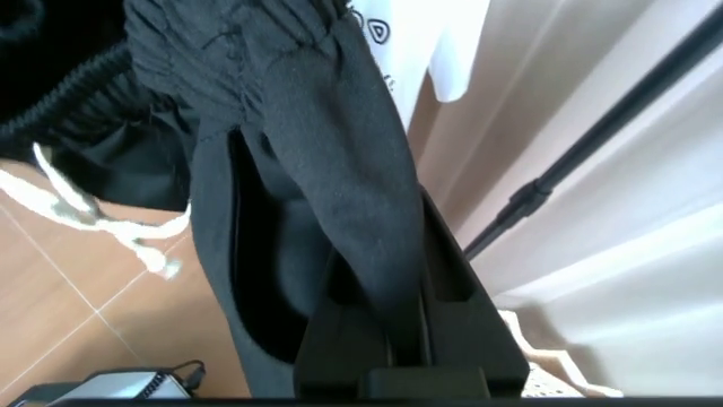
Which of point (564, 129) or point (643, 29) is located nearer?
point (643, 29)

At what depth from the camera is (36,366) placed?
3.304 feet

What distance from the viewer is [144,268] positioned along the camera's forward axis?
1.157 meters

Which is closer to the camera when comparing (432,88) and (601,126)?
(601,126)

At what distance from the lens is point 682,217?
0.531 m

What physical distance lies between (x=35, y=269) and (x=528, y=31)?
146.9 centimetres

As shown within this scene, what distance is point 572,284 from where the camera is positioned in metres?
0.875

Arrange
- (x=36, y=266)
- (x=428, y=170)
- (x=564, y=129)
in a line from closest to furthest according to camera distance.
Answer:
(x=564, y=129)
(x=428, y=170)
(x=36, y=266)

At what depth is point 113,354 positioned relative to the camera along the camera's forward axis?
104.0cm

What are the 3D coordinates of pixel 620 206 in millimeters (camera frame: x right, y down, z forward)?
(450, 7, 620)

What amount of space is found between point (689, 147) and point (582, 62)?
19.1 cm

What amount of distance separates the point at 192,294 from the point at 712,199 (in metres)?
1.235

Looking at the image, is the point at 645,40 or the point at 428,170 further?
the point at 428,170

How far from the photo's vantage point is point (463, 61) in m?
0.552

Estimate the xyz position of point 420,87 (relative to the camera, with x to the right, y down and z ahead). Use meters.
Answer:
(0.107, -0.201, 0.636)

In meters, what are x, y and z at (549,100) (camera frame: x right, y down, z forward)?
(0.295, -0.159, 0.563)

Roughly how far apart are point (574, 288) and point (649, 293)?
0.651 feet

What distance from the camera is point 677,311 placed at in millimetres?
659

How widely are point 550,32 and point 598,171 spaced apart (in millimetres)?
267

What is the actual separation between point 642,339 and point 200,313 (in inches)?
45.89

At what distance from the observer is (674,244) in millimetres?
598

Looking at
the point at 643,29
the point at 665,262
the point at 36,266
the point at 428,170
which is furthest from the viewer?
the point at 36,266

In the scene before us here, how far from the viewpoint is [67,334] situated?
3.443 feet
